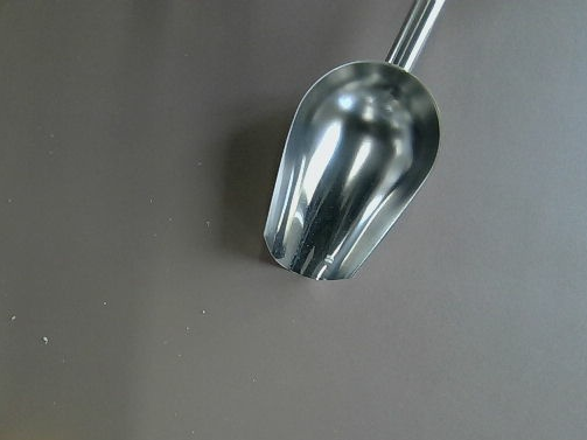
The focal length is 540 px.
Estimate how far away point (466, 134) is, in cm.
39.2
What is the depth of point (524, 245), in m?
0.396
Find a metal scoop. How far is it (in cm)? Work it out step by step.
Position in the image: (363, 139)
Edge pixels: (297, 112), (434, 158)
Apparent span = √((434 - 297)² + (158 - 112)²) = 145 px
Actual span ≈ 9.5 cm
Depth = focal length × actual span / apparent span = 540 × 9.5 / 145 = 35.4 cm
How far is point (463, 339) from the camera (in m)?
0.396
